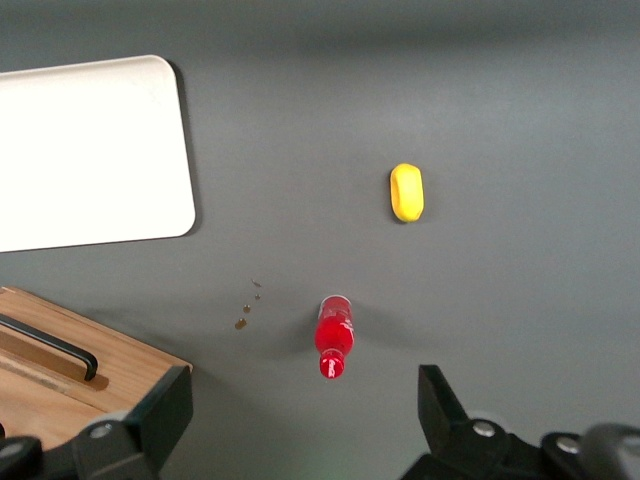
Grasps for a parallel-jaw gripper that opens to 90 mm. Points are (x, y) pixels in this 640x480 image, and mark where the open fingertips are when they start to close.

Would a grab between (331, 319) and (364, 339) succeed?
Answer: No

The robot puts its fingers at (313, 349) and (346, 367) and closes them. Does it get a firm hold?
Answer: Yes

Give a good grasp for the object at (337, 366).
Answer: [[311, 349], [352, 351]]

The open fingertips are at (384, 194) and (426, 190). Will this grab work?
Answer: Yes

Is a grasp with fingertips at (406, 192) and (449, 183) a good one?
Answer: No

